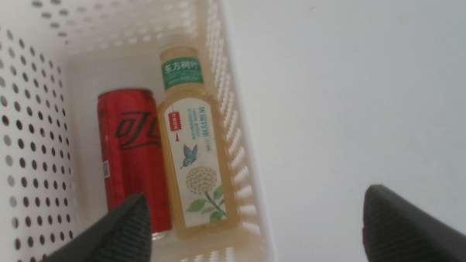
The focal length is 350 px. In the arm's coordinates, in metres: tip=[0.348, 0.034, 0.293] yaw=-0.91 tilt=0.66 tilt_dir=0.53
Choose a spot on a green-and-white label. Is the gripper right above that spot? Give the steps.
Green-and-white label: at (193, 149)
Spot straight below the gripper: (233, 227)
Gap right in the picture ≈ -0.035 m
Gap up in the picture ≈ 0.066 m
Picture right, in the arm's axes = (cos(yaw), sin(yaw)) = (cos(-0.91), sin(-0.91)) = (0.614, -0.790)
Picture up, in the arm's axes = (-sin(yaw), cos(yaw)) = (0.790, 0.614)
Move = gap right × picture right + gap up × picture up = -0.035 × (0.614, -0.790) + 0.066 × (0.790, 0.614) = (0.031, 0.068) m
New position = tip + move = (0.348, 0.034) + (0.031, 0.068) = (0.379, 0.102) m
Distance to move = √(0.031² + 0.068²) = 0.075 m
Lined up (within 0.02 m)? 0.075 ≥ 0.02, so no
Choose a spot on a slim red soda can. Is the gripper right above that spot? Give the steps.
Slim red soda can: at (132, 162)
Spot straight below the gripper: (233, 227)
Gap right in the picture ≈ -0.088 m
Gap up in the picture ≈ 0.057 m
Picture right, in the arm's axes = (cos(yaw), sin(yaw)) = (cos(-0.91), sin(-0.91)) = (0.614, -0.790)
Picture up, in the arm's axes = (-sin(yaw), cos(yaw)) = (0.790, 0.614)
Move = gap right × picture right + gap up × picture up = -0.088 × (0.614, -0.790) + 0.057 × (0.790, 0.614) = (-0.009, 0.105) m
New position = tip + move = (0.348, 0.034) + (-0.009, 0.105) = (0.339, 0.139) m
Distance to move = √((-0.009)² + 0.105²) = 0.105 m
Lined up (within 0.02 m)? 0.105 ≥ 0.02, so no
